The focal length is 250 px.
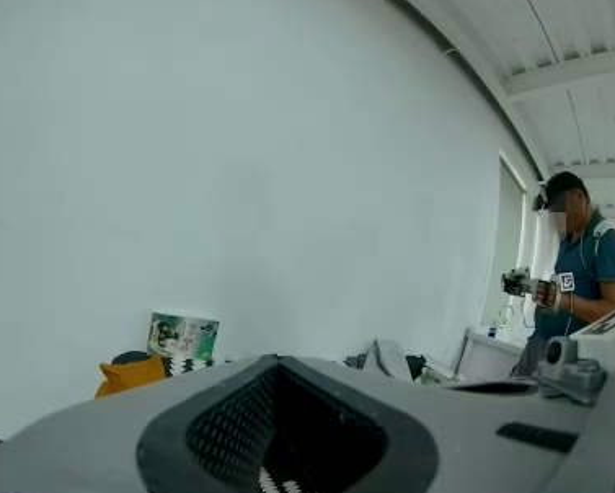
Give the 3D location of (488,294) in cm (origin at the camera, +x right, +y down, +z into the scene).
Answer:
(151.5, 41.0, 184.3)

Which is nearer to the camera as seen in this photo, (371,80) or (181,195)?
(181,195)

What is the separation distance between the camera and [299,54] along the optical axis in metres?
0.857

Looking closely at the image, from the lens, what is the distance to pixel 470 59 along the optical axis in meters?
1.452

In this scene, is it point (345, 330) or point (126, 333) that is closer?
point (126, 333)

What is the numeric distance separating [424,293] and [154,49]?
64.67 inches

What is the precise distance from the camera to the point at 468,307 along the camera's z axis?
164.7cm

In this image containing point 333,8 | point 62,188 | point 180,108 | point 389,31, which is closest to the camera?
point 62,188

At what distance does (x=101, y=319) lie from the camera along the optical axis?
1.915ft

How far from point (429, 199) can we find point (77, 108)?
1589 mm

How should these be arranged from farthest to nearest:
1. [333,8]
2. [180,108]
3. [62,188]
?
1. [333,8]
2. [180,108]
3. [62,188]

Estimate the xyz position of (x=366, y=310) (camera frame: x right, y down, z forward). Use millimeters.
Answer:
(263, 287, 1084)

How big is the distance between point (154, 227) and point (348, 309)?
802 mm

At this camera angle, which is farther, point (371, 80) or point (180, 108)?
point (371, 80)

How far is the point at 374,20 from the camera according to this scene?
108.0 centimetres

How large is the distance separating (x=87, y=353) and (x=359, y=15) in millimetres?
1930

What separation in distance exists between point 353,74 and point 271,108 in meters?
0.493

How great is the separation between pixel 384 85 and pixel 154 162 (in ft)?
3.709

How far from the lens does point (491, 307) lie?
1911 millimetres

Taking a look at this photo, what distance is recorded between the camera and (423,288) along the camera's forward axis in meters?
1.297

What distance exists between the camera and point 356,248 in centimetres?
103.0

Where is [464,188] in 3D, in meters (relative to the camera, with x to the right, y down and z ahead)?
(1.055, -0.374, 1.507)

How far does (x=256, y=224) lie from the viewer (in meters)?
0.811
